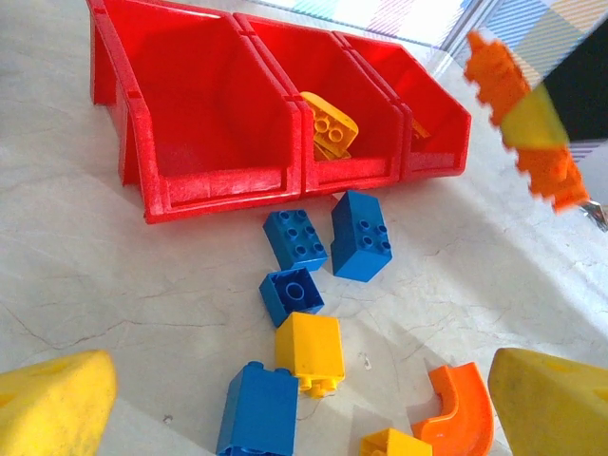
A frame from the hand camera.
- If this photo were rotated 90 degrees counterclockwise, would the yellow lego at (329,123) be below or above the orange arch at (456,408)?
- Below.
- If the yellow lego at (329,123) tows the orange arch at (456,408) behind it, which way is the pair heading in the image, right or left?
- Left.
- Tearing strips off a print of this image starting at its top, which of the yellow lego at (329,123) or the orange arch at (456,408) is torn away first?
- The yellow lego.
